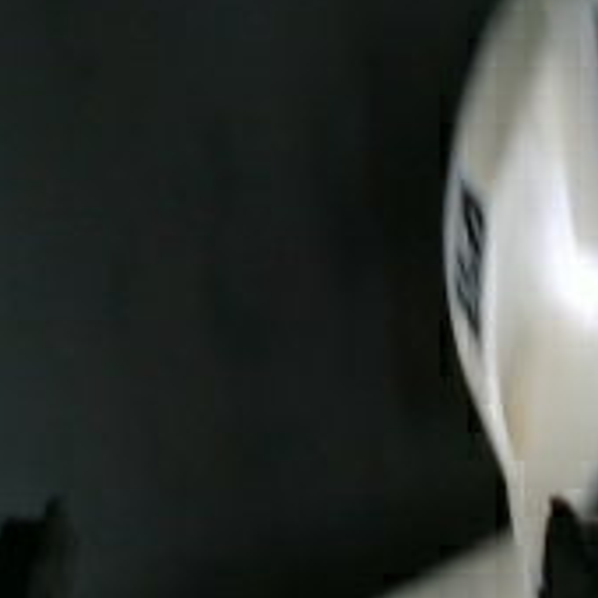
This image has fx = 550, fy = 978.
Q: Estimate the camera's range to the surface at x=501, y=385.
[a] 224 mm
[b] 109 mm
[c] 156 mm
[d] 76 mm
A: [c]
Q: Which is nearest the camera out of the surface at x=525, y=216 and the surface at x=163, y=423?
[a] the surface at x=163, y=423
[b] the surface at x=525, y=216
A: [b]
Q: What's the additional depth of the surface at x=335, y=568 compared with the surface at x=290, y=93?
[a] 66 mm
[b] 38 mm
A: [b]
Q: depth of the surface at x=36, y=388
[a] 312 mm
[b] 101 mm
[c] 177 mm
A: [c]
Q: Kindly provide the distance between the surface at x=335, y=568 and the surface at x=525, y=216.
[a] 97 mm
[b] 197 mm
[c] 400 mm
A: [a]
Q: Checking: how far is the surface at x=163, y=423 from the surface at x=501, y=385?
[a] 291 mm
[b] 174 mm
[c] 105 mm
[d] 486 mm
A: [c]
